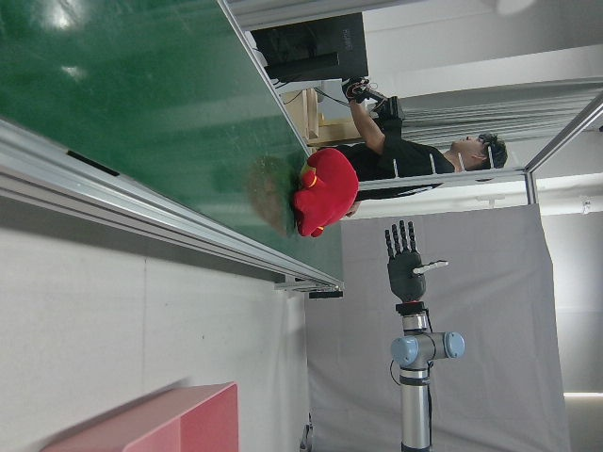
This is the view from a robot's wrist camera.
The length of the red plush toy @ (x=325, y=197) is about 0.168 meters.
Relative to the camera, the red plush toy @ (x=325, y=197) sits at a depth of 0.811 meters.
